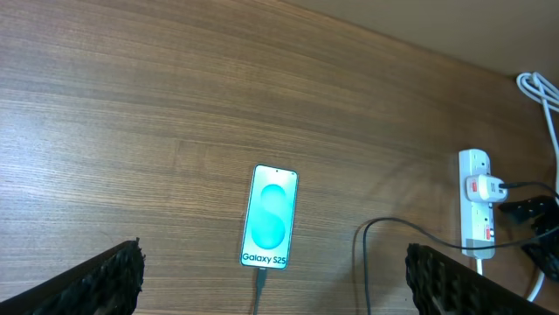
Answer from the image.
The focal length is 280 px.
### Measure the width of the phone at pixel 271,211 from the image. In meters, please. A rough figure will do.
roughly 0.07 meters

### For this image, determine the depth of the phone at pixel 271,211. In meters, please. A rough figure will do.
roughly 0.42 meters

